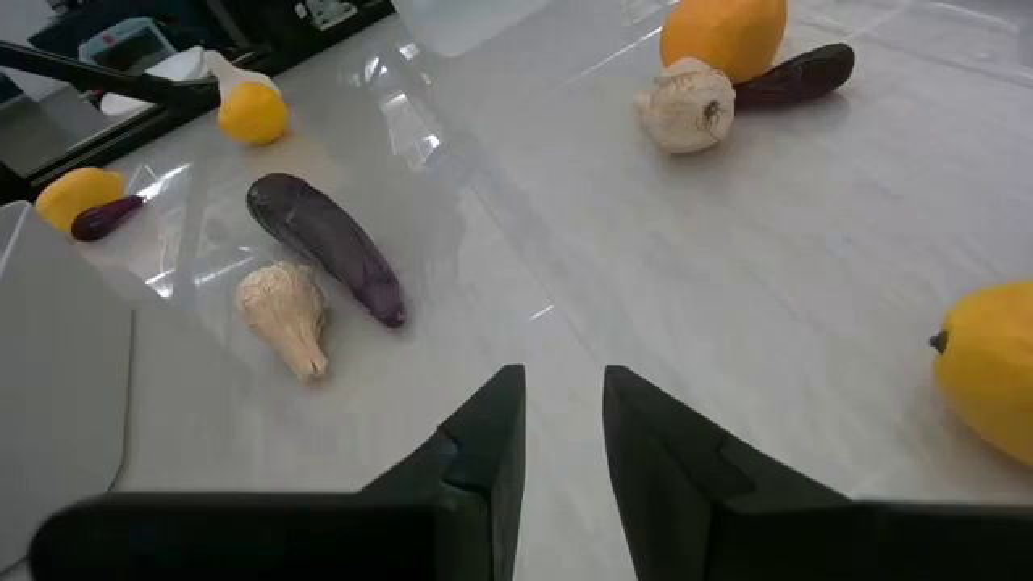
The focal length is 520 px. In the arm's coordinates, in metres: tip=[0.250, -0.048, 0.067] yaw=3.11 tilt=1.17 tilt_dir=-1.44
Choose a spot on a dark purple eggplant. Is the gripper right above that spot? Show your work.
Dark purple eggplant: at (292, 208)
Going straight down, the gripper lands at: (643, 514)
Offset right in the picture ≈ -0.159 m
Offset up in the picture ≈ 0.175 m
Picture right, in the arm's axes = (cos(yaw), sin(yaw)) = (cos(3.11), sin(3.11)) = (-1.000, 0.032)
Picture up, in the arm's axes = (-sin(yaw), cos(yaw)) = (-0.032, -1.000)
Move = offset right × picture right + offset up × picture up = -0.159 × (-1.000, 0.032) + 0.175 × (-0.032, -1.000) = (0.153, -0.180) m
Target = tip + move = (0.250, -0.048) + (0.153, -0.180) = (0.403, -0.228) m
Length of the move = √(0.153² + (-0.180)²) = 0.236 m
Lined up (within 0.02 m)? 0.236 ≥ 0.02, so no
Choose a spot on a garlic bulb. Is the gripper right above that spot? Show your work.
Garlic bulb: at (278, 291)
Going straight down, the gripper lands at: (643, 514)
Offset right in the picture ≈ -0.147 m
Offset up in the picture ≈ 0.110 m
Picture right, in the arm's axes = (cos(yaw), sin(yaw)) = (cos(3.11), sin(3.11)) = (-1.000, 0.032)
Picture up, in the arm's axes = (-sin(yaw), cos(yaw)) = (-0.032, -1.000)
Move = offset right × picture right + offset up × picture up = -0.147 × (-1.000, 0.032) + 0.110 × (-0.032, -1.000) = (0.143, -0.115) m
Target = tip + move = (0.250, -0.048) + (0.143, -0.115) = (0.393, -0.163) m
Length of the move = √(0.143² + (-0.115)²) = 0.184 m
Lined up (within 0.02 m)? 0.184 ≥ 0.02, so no
